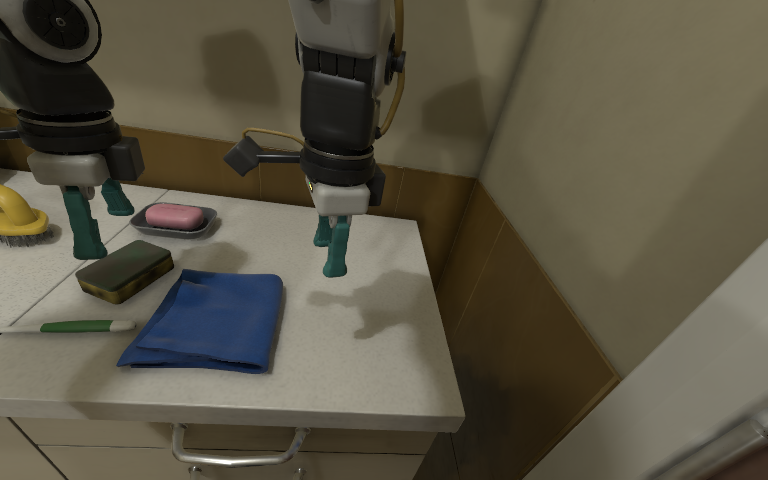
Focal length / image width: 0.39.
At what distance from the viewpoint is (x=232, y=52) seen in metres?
0.557

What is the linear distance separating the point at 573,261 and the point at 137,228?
0.663 metres

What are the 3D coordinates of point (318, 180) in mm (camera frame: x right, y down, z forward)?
(-57, -52, 278)

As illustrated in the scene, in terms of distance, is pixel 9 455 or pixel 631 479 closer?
pixel 631 479

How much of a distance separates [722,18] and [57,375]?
715 millimetres

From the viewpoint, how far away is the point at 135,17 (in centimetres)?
52.3

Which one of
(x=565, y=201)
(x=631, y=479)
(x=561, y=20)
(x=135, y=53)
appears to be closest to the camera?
(x=631, y=479)

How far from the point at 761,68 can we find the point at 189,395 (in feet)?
1.913

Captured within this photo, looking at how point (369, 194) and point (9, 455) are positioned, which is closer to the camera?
point (369, 194)

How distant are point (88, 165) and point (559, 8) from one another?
635mm

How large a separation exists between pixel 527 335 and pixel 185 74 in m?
0.723

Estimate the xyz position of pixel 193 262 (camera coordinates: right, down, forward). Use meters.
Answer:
(-0.310, 0.037, 0.519)

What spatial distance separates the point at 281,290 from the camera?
473 millimetres

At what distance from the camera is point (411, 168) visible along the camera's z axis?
0.690 m

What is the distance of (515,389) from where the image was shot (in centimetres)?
47.8

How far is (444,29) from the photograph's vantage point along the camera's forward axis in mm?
552

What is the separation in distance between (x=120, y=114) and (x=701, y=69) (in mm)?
846

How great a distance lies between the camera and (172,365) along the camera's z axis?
0.369 metres

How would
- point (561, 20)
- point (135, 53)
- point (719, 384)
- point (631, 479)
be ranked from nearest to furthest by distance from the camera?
point (719, 384) < point (631, 479) < point (561, 20) < point (135, 53)

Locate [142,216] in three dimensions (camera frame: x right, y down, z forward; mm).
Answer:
(-431, -42, 568)

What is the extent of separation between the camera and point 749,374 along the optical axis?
17.2cm

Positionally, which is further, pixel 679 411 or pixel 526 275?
pixel 526 275

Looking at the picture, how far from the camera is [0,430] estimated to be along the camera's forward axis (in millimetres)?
407
